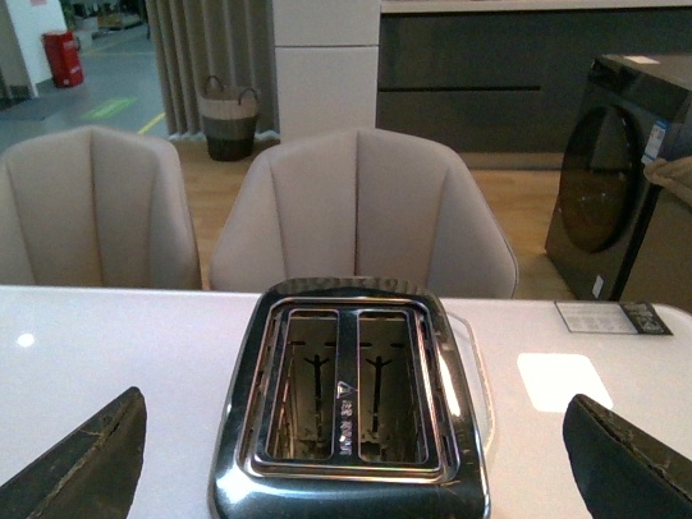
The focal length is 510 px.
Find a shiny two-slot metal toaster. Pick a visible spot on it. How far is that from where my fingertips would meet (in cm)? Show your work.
Where the fingertips would meet: at (351, 408), depth ≈ 10.0 cm
Shiny two-slot metal toaster: at (351, 490), depth ≈ 26.2 cm
Ahead = object depth - fingertip depth = 26.2 - 10.0 = 16.2 cm
Right of the fingertips ≈ 1.2 cm
Down from the fingertips ≈ 7.9 cm
Total distance = √(ahead² + right² + down²) = √(16.2² + 1.2² + 7.9²) = 18.1 cm
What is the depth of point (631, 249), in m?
1.702
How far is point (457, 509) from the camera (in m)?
0.253
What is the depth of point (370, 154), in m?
0.881
